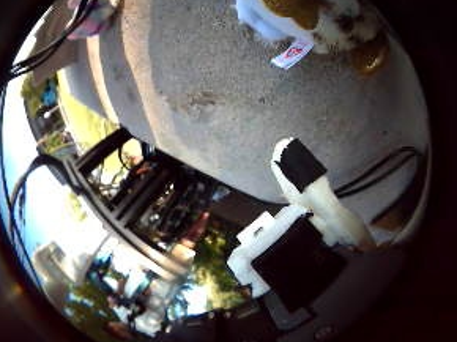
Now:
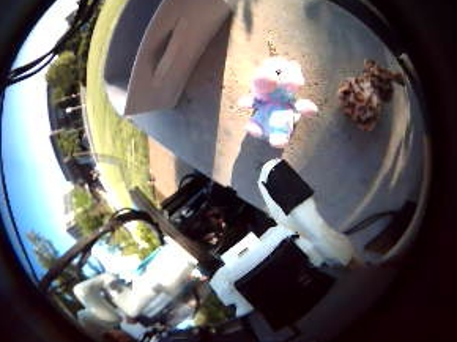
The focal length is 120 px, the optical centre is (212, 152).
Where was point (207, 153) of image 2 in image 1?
[93, 90]
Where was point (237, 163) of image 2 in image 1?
[105, 84]
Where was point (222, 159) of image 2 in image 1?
[99, 88]
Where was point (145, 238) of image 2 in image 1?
hidden
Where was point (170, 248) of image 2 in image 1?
[91, 211]
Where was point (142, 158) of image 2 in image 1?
hidden
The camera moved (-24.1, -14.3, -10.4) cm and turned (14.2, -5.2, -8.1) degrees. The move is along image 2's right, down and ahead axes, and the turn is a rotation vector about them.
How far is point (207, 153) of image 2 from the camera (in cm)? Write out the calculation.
Match in image 1: (93, 90)
Lens distortion: too large to triangulate
Depth by eye ≈ 36.1 cm
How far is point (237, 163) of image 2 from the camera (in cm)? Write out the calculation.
Match in image 1: (105, 84)
Lens distortion: too large to triangulate
Depth by eye ≈ 31.5 cm
